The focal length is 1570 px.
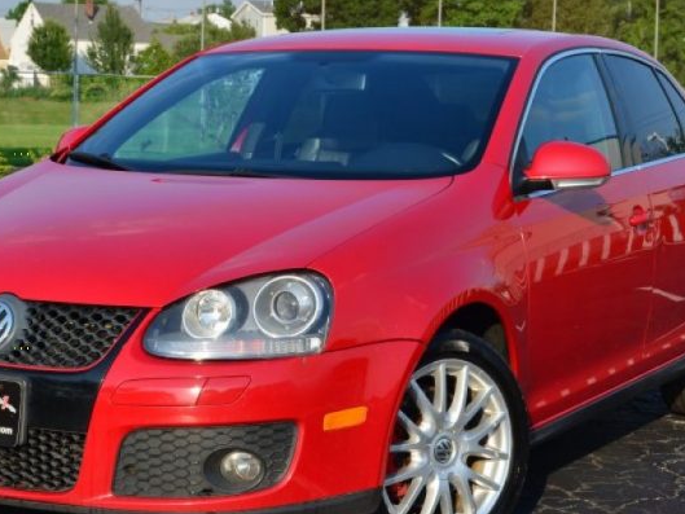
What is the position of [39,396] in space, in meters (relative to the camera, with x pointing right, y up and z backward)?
(-0.84, -0.39, -4.32)

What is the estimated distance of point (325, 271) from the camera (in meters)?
4.45

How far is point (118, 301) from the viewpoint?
4.34 meters

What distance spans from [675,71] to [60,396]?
48.1 m

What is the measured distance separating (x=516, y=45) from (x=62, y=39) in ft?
125

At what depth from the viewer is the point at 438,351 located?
4.74 meters

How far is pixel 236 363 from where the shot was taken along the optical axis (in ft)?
14.1

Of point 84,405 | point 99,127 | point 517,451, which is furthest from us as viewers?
point 99,127

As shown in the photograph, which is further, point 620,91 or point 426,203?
point 620,91

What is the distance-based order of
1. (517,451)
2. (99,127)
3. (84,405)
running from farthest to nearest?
(99,127)
(517,451)
(84,405)

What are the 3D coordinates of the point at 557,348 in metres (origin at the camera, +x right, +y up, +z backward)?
(0.75, -0.32, -5.51)

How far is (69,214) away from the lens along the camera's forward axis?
4911 millimetres

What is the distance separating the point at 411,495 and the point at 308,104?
1665 mm

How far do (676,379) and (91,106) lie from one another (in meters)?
20.4

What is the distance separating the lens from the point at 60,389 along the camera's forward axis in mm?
4297

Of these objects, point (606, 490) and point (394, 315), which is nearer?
point (394, 315)

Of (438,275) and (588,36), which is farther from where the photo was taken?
(588,36)

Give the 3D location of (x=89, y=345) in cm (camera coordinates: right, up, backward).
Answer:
(-70, -24, -433)

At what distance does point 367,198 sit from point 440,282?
1.25 ft

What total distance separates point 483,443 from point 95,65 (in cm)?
2376

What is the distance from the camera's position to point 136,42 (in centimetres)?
2701

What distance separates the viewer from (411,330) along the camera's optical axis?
4.58 m

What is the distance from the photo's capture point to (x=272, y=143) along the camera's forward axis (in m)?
5.64
